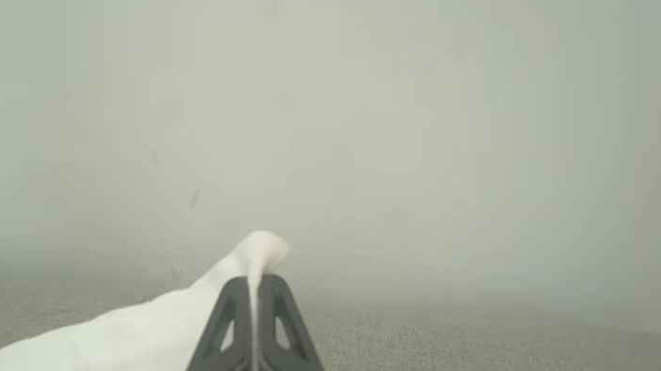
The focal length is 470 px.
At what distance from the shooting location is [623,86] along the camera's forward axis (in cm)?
36.8

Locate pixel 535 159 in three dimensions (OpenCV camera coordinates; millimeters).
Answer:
(157, -18, 390)

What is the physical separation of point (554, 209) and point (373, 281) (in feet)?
0.527

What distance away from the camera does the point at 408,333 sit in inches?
10.44

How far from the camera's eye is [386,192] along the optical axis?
40.6 cm

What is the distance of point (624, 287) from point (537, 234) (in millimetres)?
98

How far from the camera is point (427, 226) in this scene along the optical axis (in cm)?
41.6

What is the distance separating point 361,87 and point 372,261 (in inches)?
6.07

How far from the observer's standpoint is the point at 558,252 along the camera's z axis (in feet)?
1.372

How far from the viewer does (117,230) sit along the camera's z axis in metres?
0.433

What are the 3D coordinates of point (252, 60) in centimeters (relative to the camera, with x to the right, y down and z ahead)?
(-6.0, -9.4, 37.1)

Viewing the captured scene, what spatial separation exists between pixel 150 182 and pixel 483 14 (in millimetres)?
293

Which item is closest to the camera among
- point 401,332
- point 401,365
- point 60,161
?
point 401,365

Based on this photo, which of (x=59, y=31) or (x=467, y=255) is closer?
(x=59, y=31)

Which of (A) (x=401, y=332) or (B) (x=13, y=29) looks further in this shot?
(B) (x=13, y=29)

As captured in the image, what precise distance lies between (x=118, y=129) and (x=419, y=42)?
0.251 metres

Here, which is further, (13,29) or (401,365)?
(13,29)

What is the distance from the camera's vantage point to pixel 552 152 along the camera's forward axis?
387 mm

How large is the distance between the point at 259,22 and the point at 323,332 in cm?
23.1

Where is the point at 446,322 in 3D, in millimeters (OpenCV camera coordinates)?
(71, 83, 281)

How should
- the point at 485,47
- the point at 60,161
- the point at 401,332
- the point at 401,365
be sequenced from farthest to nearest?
1. the point at 60,161
2. the point at 485,47
3. the point at 401,332
4. the point at 401,365

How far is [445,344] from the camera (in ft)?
0.847

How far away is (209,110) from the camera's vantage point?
0.387m
